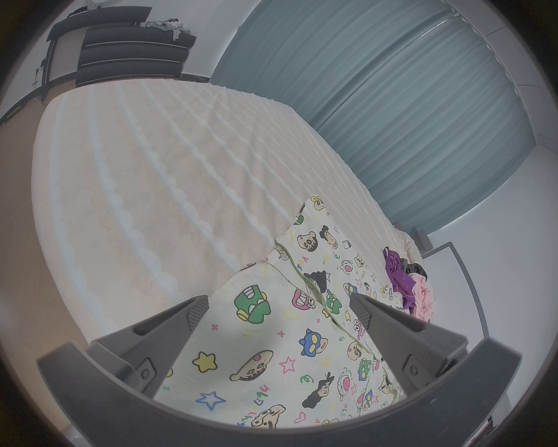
### More than 10 inches between the camera and the spot at pixel (x=285, y=111)?
Yes

### Report the depth value at the spot at pixel (x=314, y=150). Use a full sentence.
Measured from the camera, the spot at pixel (x=314, y=150) is 27.9 inches away.

### How much more depth does the spot at pixel (x=385, y=206) have than the spot at pixel (x=185, y=292)? Use a full sentence.
How much farther the spot at pixel (x=385, y=206) is than the spot at pixel (x=185, y=292) from the camera: 50.0 inches.

### Tell me if the spot at pixel (x=329, y=225) is nearer to the camera than 40 inches.
Yes

### Farther one, the spot at pixel (x=235, y=141) or the spot at pixel (x=193, y=147)? Use a full sentence.
Of the pair the spot at pixel (x=235, y=141) and the spot at pixel (x=193, y=147), the one farther out is the spot at pixel (x=235, y=141).

### What's the straight distance from the spot at pixel (x=235, y=141) over to the spot at pixel (x=385, y=206)? Use a full sentence.
The direct distance between the spot at pixel (x=235, y=141) and the spot at pixel (x=385, y=206) works out to 64.9 inches.

